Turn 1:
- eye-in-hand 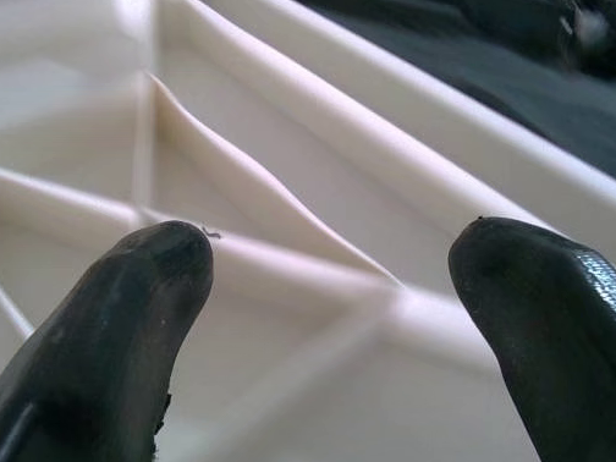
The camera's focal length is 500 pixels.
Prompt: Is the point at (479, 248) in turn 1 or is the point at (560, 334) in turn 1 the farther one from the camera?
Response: point at (479, 248) in turn 1

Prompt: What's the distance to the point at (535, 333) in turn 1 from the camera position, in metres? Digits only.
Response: 0.076

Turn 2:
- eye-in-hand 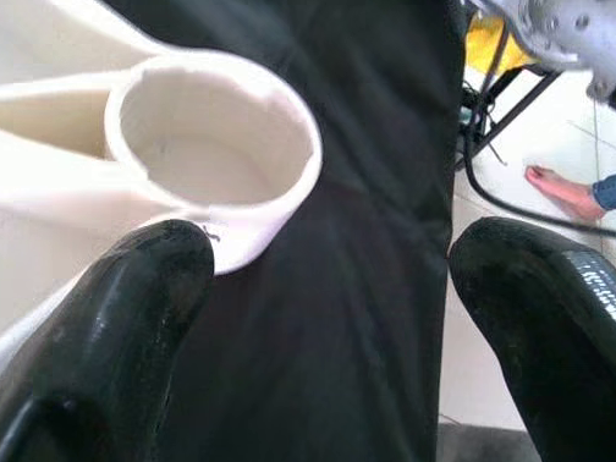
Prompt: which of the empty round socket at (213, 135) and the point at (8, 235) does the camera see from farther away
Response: empty round socket at (213, 135)

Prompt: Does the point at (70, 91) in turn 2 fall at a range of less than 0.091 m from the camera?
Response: no

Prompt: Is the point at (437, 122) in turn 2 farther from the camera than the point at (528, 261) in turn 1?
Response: yes

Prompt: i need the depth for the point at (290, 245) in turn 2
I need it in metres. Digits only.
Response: 0.166

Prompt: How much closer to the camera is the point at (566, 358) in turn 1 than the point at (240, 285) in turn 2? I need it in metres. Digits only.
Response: 0.086

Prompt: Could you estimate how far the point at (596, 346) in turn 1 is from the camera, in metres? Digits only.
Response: 0.063

